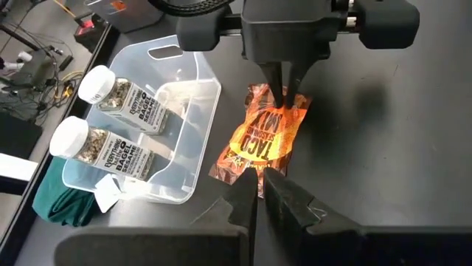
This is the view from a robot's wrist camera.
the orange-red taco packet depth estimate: 0.257 m
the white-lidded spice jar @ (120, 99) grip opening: 0.047 m
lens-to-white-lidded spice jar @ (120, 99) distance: 0.280 m
